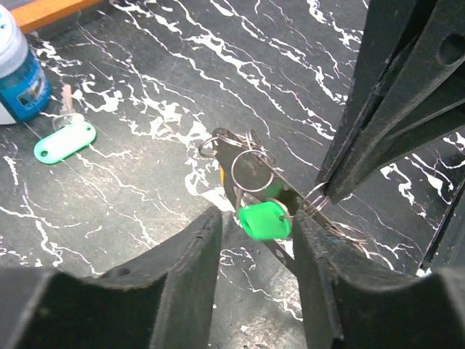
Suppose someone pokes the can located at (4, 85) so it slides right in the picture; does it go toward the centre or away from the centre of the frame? Toward the centre.
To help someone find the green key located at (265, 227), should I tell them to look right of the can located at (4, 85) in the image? Yes.
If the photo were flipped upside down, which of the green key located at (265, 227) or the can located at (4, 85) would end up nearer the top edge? The green key.
